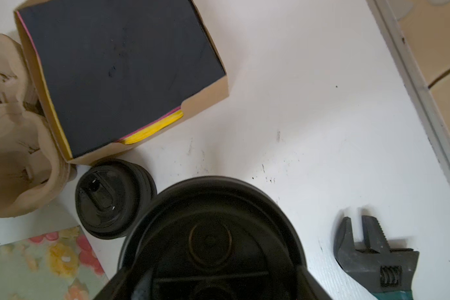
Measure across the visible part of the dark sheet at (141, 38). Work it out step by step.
Physical size ≈ 20.1 cm
Opposite edges: (47, 85), (195, 13)
Apparent size = √((195 - 47)² + (85 - 13)²) = 165 px
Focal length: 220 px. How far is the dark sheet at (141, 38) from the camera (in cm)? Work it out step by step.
Depth = focal length × physical size / apparent size = 220 × 20.1 / 165 = 26.8 cm
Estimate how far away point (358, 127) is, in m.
0.28
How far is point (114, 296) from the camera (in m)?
0.08
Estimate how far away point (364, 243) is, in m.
0.26
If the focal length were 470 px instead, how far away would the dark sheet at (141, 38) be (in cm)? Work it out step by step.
Depth = focal length × physical size / apparent size = 470 × 20.1 / 165 = 57.3 cm
